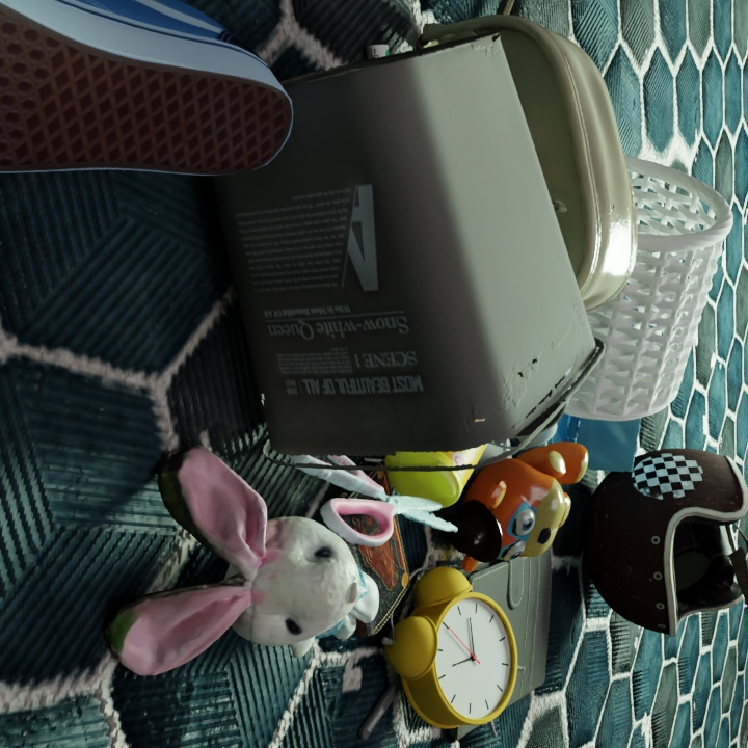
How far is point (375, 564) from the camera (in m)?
0.730
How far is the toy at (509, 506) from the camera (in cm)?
90.3
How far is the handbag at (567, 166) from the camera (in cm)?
72.9
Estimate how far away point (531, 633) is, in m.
0.969
